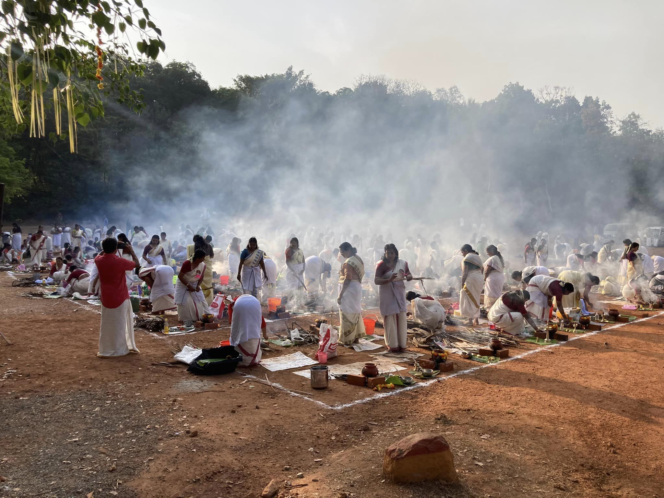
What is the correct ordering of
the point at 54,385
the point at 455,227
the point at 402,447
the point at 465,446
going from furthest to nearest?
the point at 455,227, the point at 54,385, the point at 465,446, the point at 402,447

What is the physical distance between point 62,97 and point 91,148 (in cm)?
3424

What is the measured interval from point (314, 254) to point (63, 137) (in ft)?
49.6

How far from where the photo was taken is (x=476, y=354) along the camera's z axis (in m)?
7.49

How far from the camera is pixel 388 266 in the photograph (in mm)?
7793

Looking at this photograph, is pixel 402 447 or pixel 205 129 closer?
pixel 402 447

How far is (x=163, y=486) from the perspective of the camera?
349cm

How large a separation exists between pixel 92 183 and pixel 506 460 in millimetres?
36744

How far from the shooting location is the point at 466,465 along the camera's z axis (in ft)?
12.4

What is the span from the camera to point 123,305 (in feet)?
23.2

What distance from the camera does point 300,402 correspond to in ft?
17.5

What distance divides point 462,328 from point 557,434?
15.5 ft

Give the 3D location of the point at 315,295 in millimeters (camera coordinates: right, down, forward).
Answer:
(-440, 1275, 12773)

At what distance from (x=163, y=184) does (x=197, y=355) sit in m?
29.4

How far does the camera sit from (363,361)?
23.9ft

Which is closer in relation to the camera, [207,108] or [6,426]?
[6,426]

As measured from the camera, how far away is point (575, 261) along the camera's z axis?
1547cm

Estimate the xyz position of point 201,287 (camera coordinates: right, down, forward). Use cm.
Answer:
(-276, 81, 985)

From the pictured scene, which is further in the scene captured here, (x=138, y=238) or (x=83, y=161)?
(x=83, y=161)

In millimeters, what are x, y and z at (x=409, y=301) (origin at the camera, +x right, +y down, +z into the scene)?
(1906, 1291, 11492)

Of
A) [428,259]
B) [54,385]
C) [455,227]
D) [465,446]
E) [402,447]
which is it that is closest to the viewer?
[402,447]

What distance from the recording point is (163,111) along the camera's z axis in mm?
34781

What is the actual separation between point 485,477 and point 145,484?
2601 mm
